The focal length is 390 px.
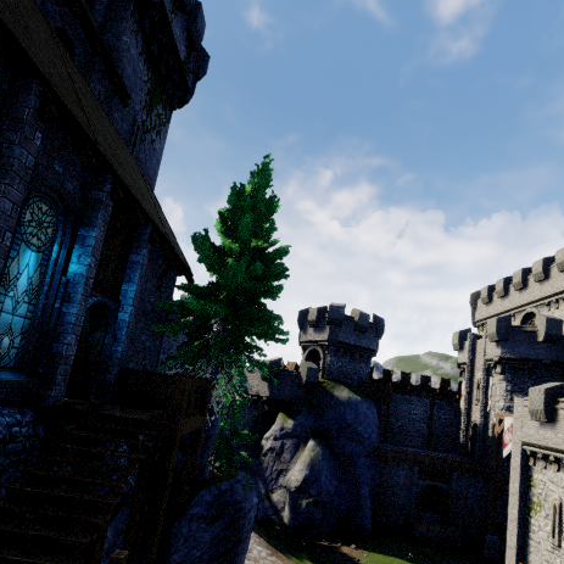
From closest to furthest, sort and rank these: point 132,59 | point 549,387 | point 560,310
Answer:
point 132,59, point 549,387, point 560,310

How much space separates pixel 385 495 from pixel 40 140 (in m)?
30.8

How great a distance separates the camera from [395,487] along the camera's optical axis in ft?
93.9

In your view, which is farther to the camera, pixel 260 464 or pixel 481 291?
pixel 481 291

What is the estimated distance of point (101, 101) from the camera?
51.3 ft

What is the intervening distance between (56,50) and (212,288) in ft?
28.9

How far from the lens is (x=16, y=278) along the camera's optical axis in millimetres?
8010

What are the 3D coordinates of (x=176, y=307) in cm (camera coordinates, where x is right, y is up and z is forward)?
(-400, -104, 1488)

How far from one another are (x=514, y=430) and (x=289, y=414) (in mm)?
16275

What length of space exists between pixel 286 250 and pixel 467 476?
25.0m

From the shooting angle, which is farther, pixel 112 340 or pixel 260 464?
pixel 260 464

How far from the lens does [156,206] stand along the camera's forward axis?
16703 mm

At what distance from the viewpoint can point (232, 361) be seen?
13.9 meters

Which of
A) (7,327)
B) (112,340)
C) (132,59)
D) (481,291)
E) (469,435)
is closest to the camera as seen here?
(7,327)

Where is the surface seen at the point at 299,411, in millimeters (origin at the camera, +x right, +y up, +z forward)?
(1423, -10752, 31197)

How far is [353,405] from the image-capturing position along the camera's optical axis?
1227 inches

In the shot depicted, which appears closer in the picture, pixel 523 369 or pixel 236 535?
pixel 236 535

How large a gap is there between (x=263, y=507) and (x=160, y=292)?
743 inches

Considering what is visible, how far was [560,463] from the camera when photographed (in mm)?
19348

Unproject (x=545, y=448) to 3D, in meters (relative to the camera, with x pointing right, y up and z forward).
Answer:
(14.49, -9.22, 20.17)

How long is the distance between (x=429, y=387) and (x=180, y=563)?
33377 millimetres

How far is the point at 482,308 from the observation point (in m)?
42.9

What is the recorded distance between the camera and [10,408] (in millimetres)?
8002
